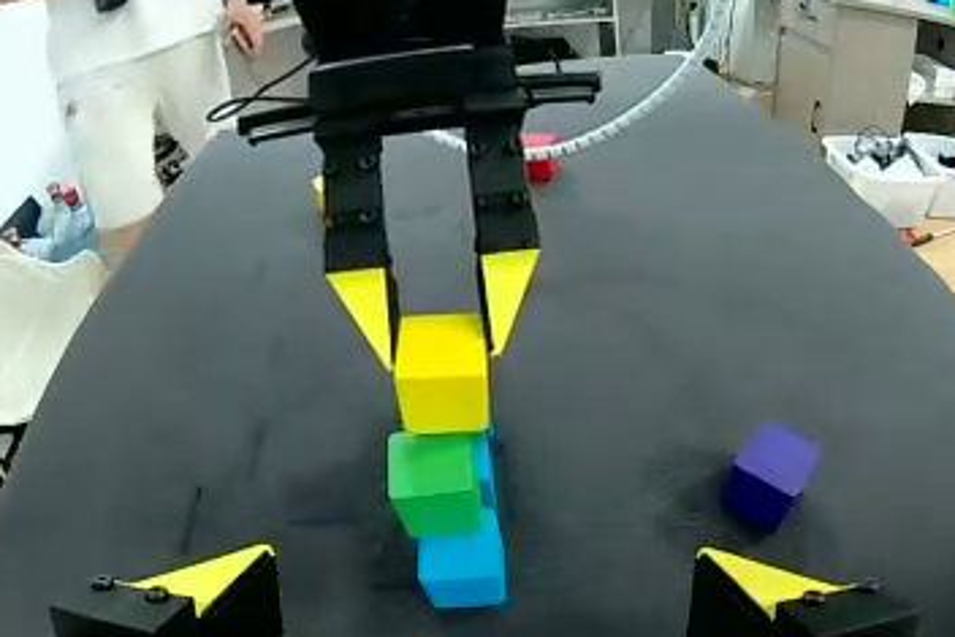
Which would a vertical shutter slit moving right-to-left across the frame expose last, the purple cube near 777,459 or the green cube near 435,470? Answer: the green cube
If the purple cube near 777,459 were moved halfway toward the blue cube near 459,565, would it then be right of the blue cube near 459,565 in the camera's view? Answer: yes
